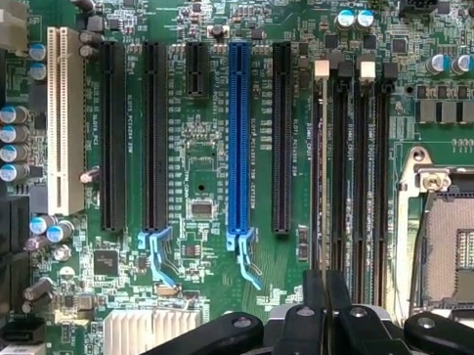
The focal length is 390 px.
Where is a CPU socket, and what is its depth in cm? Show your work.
Location: (470, 241)
Edge pixels: (471, 193), (471, 308)
Span in pixels = 308 - 193 = 115 px
Actual span ~ 5.8 cm
Depth = focal length * actual span / span in pixels = 390 * 5.8 / 115 = 19.7 cm
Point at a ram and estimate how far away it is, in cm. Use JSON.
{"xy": [322, 172], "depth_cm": 18.8}
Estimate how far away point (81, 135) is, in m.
0.185
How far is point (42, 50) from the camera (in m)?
0.179
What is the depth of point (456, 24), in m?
0.190
